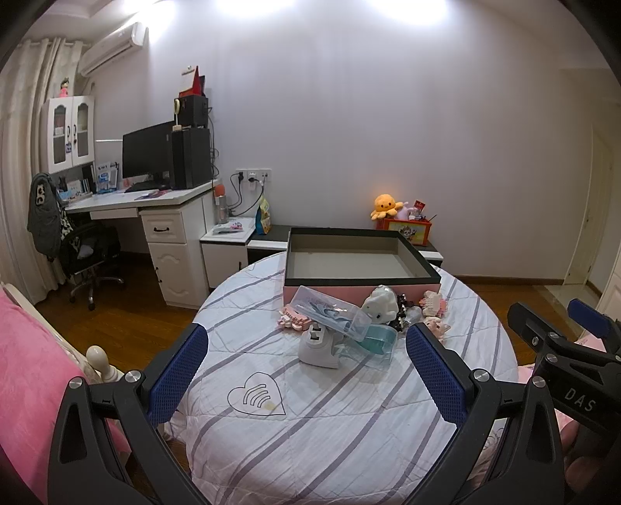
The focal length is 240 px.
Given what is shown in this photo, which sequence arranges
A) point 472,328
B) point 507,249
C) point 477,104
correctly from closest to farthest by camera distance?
point 472,328 < point 477,104 < point 507,249

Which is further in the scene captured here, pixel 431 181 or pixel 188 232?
pixel 431 181

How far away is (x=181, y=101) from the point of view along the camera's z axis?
3.482 ft

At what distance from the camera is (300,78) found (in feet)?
4.00

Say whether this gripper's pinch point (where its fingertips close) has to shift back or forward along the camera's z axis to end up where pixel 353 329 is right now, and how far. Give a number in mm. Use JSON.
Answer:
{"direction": "forward", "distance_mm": 131}

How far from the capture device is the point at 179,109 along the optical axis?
42.53 inches

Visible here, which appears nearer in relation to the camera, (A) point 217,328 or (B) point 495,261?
(A) point 217,328

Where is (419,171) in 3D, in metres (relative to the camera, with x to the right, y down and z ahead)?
(0.778, -0.571, 1.419)

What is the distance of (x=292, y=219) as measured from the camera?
1.65 metres

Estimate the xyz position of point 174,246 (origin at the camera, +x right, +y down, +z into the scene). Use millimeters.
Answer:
(-731, -50, 1205)

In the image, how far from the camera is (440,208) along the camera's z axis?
1511 millimetres

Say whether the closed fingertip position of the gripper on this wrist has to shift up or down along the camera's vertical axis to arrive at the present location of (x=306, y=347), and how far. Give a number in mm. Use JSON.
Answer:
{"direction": "down", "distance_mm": 78}

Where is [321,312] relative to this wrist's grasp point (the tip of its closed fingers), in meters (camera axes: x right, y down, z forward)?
(0.020, 0.031, 0.142)

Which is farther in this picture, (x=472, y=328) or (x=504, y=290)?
(x=504, y=290)

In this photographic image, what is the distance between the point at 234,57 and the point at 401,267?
1658 mm

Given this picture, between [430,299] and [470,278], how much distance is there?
1836 mm

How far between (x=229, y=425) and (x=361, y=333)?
0.19 meters

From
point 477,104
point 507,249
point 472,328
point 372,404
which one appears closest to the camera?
point 372,404

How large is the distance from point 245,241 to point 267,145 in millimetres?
657

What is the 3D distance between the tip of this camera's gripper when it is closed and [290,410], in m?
0.17

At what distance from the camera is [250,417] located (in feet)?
0.70

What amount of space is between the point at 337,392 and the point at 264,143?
151.5cm

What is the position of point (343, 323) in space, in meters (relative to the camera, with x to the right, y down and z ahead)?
(0.043, 0.076, 0.258)

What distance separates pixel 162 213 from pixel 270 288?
1008 mm

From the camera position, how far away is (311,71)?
1.19 m

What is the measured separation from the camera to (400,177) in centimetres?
145.5

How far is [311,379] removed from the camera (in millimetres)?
266
